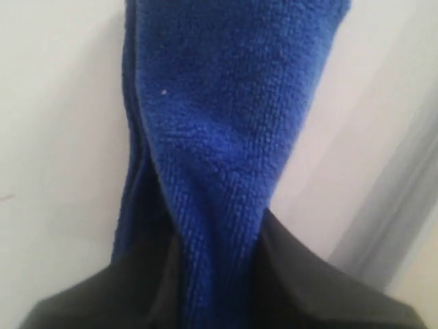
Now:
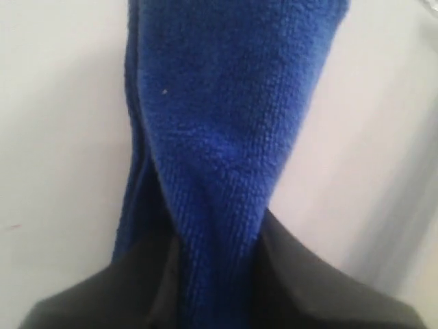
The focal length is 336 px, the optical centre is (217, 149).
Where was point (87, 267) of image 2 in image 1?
[91, 232]
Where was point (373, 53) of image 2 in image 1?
out of view
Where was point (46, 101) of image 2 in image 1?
[30, 64]
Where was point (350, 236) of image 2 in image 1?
[373, 190]
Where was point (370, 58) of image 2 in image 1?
out of view
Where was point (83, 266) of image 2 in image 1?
[87, 231]
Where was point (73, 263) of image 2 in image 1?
[77, 228]
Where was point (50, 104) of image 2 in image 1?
[35, 67]
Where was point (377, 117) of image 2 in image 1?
[404, 54]
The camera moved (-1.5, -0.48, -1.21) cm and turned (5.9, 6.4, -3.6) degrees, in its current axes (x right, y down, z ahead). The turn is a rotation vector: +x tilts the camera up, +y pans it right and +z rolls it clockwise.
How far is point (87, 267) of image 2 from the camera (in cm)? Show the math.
Same point in image 1: (91, 232)
Lens distortion: small
With the camera's turn undone = (91, 232) rotated by (-5.9, -6.4, 3.6) degrees = (35, 265)
Parallax in x = 35 - 87 = -52 px
Pixels from centre = 35 - 217 = -182 px
Depth = (focal length · move right - pixels from centre · move ahead) / parallax = (336 · (-1.5) - (-182) · (-1.21)) / (-52) = (-504 - 220.22) / (-52) = -724.22 / (-52) = 13.9 cm
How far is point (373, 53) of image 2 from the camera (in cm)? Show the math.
Same point in image 1: out of view, so can't triangulate
Depth ≈ 17.6 cm
